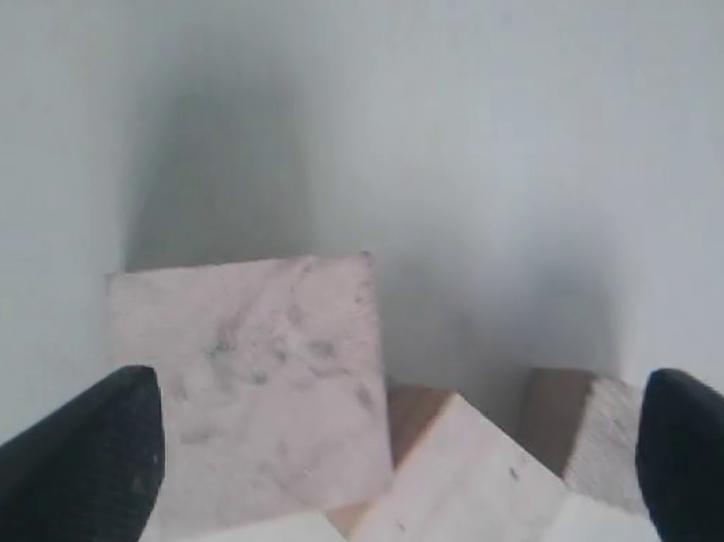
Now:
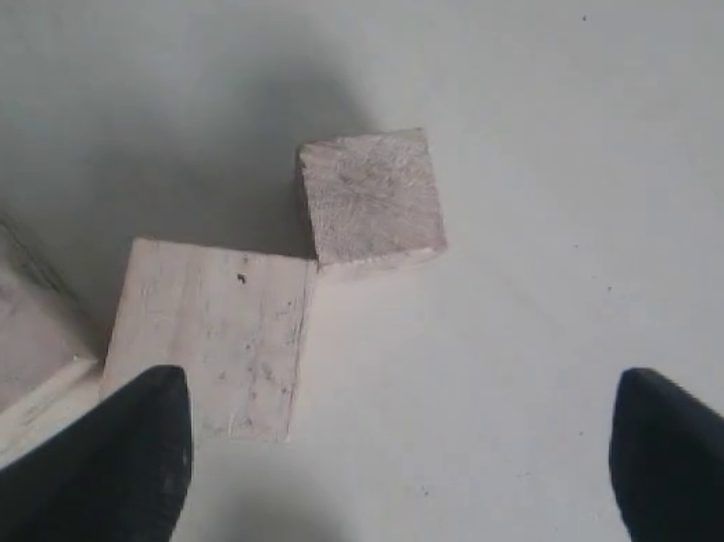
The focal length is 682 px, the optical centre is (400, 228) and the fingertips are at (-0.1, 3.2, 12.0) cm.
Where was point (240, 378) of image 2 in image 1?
out of view
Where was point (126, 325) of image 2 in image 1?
[415, 463]
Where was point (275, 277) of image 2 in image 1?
[536, 487]
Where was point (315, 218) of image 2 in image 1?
[578, 444]
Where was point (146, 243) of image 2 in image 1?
[460, 401]
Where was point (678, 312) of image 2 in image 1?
out of view
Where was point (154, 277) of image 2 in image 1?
[452, 434]
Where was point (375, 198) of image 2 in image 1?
[629, 452]
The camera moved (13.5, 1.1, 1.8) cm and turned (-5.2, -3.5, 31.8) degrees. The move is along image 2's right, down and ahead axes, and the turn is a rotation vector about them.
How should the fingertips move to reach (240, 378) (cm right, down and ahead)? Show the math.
Same point in image 1: out of view, so can't triangulate
Depth ~ 21.1 cm
Right of the camera = (x - centre x) * depth / focal length = (240 - 400) * 21.1 / 682 = -5.0 cm
Down from the camera = (y - centre y) * depth / focal length = (378 - 228) * 21.1 / 682 = 4.6 cm
From the fingertips = (right, down, depth) - fingertips = (-5.0, 4.6, 21.1) - (-0.1, 3.2, 12.0) = (-4.9, 1.4, 9.1) cm
Would closing now pinch that exact spot? no
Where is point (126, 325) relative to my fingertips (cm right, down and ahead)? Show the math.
Same point in image 1: (415, 463)
Lens distortion: small
Without the rotation = (415, 463) rotated by (5.2, 3.5, -31.8) degrees = (557, 347)
Shift in x = 557 - 126 = 431 px
Pixels from centre = 557 - 400 = 157 px
Depth = (focal length * move right - pixels from centre * move ahead) / shift = (682 * 13.5 - 157 * 1.8) / 431 = (9207 - 282.6) / 431 = 8924.4 / 431 = 20.7 cm
Right of the camera = (x - centre x) * depth / focal length = (126 - 400) * 20.7 / 682 = -8.3 cm
Down from the camera = (y - centre y) * depth / focal length = (325 - 228) * 20.7 / 682 = 2.9 cm
From the fingertips = (right, down, depth) - fingertips = (-8.3, 2.9, 20.7) - (-0.1, 3.2, 12.0) = (-8.2, -0.3, 8.7) cm
Would closing now pinch that exact spot? no
